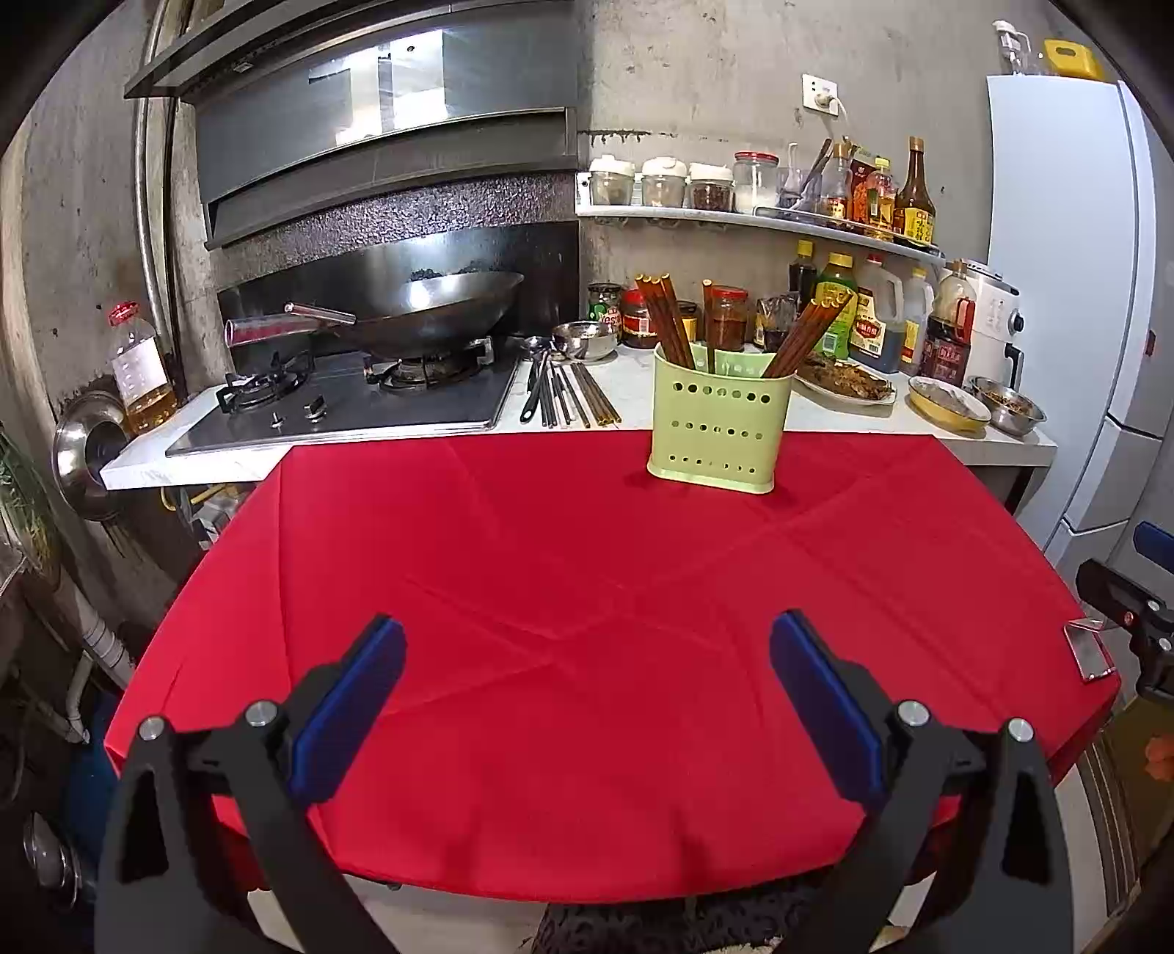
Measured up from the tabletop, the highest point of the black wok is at 19.7 centimeters.
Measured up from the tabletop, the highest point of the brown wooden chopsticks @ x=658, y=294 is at 21.4 centimeters.
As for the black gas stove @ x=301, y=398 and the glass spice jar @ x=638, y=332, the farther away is the glass spice jar.
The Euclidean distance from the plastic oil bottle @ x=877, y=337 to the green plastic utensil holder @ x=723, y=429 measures 67.6 centimeters.
